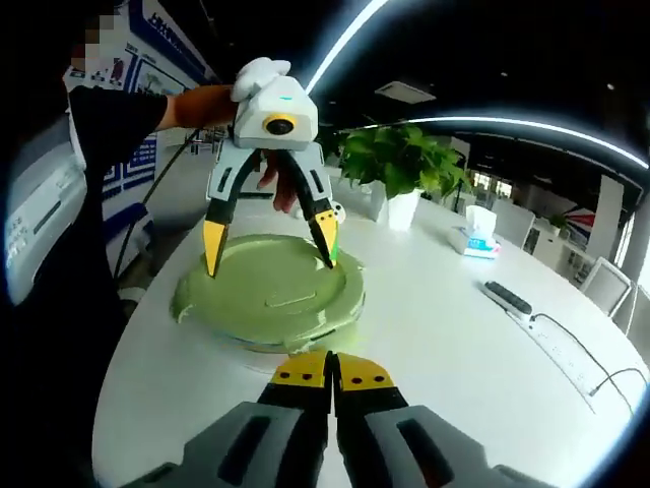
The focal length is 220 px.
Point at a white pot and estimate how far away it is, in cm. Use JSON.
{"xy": [396, 212], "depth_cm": 60.4}
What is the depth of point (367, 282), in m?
0.339
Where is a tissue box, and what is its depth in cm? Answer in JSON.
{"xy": [468, 244], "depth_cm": 48.5}
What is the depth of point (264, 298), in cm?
16.3
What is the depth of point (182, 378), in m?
0.133
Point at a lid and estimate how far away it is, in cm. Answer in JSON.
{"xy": [274, 295], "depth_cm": 17.0}
